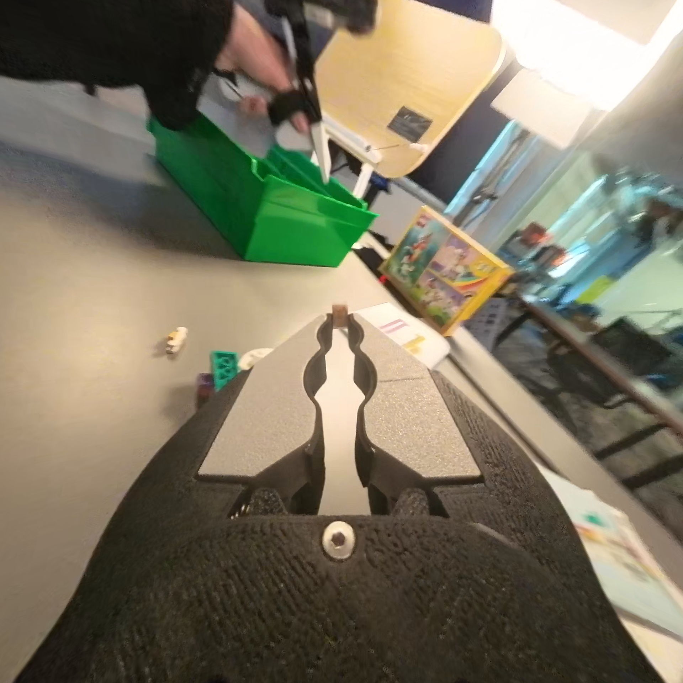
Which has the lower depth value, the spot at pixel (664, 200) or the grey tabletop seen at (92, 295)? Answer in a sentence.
The nearer one is the grey tabletop seen at (92, 295).
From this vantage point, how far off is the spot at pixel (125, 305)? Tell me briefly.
20.9 centimetres.
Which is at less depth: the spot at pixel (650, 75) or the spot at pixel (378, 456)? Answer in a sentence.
The spot at pixel (378, 456) is in front.
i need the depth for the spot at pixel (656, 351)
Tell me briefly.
227.0 centimetres from the camera.
